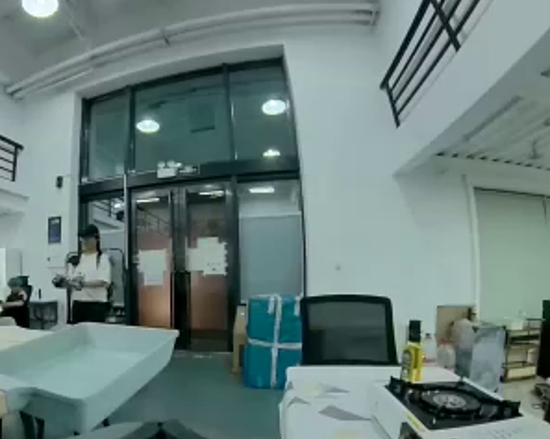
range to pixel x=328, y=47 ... 438 cm.
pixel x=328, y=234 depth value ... 382 cm.
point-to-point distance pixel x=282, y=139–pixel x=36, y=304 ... 464 cm.
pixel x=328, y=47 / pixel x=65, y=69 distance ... 421 cm.
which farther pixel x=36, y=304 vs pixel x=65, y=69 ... Pixel x=65, y=69.
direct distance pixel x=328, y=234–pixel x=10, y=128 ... 553 cm.
